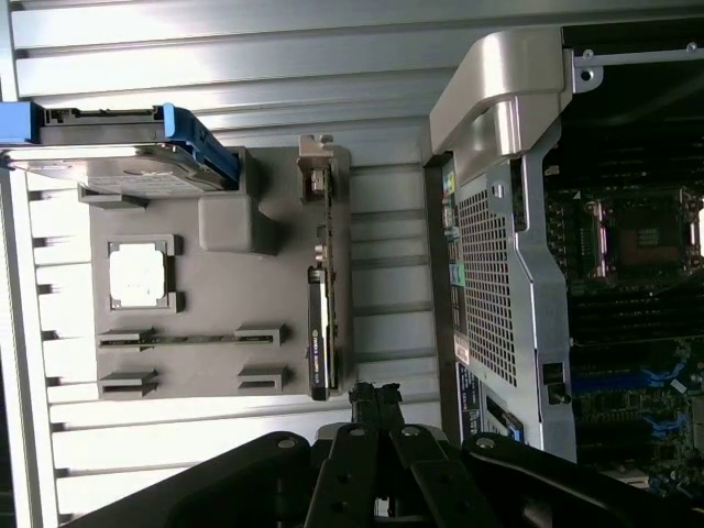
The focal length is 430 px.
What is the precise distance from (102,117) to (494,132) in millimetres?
195

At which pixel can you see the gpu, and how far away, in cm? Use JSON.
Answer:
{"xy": [319, 319], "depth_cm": 28.9}

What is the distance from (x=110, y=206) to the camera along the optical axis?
0.341 m

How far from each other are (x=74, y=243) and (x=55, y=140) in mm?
185

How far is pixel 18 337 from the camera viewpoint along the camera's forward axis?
1.209ft

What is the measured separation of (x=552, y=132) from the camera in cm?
21.6

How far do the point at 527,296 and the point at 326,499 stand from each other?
0.161 metres

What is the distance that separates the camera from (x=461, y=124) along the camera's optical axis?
24.8 cm

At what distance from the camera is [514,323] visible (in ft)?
0.748

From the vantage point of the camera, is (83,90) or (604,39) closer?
(604,39)

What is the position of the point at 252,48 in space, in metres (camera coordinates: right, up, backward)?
(-0.084, 0.188, -0.367)

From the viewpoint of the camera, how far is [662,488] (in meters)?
0.358

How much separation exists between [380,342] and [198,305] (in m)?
0.157

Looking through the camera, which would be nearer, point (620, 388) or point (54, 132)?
point (54, 132)

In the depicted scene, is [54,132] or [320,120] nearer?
[54,132]

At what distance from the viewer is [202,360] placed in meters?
0.364

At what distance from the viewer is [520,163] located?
219 millimetres

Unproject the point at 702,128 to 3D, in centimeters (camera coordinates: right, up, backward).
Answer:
(28.6, 11.5, -34.9)
